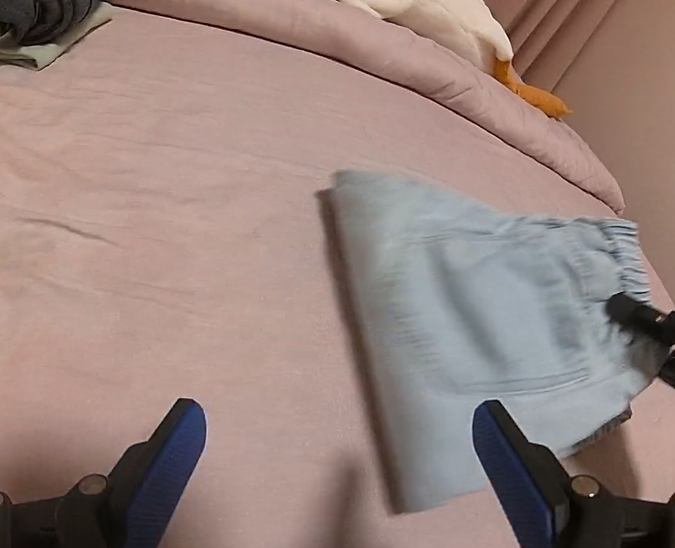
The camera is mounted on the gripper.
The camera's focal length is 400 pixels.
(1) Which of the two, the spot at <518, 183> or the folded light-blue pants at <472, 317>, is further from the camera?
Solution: The spot at <518, 183> is deeper.
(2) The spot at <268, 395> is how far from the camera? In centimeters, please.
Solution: Looks like 16.1 centimeters.
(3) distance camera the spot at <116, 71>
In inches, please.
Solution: I'd say 11.1 inches.
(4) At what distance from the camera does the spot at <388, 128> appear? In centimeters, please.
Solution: Approximately 42.6 centimeters.
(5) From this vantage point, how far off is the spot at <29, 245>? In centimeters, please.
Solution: The spot at <29, 245> sits about 14.8 centimeters away.
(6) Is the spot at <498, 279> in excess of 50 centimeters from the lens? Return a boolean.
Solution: False
